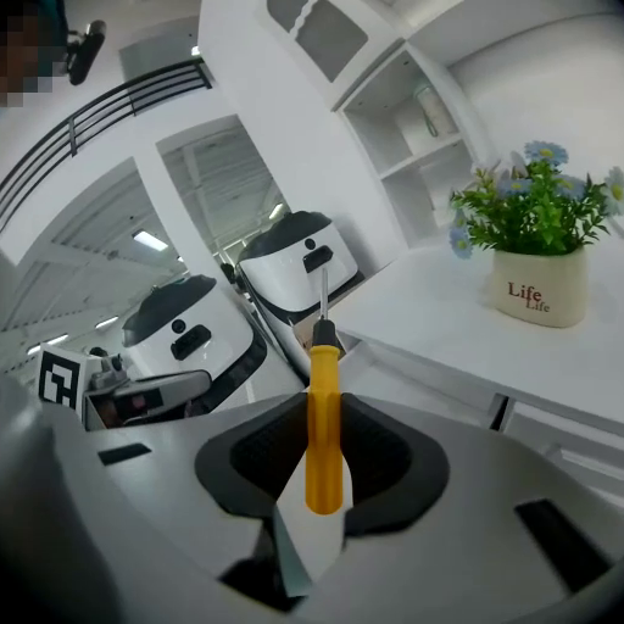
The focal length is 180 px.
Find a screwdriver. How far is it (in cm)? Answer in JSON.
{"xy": [323, 414], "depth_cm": 9.8}
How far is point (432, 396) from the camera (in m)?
0.33
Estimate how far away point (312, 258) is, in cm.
81.5
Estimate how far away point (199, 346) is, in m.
0.64
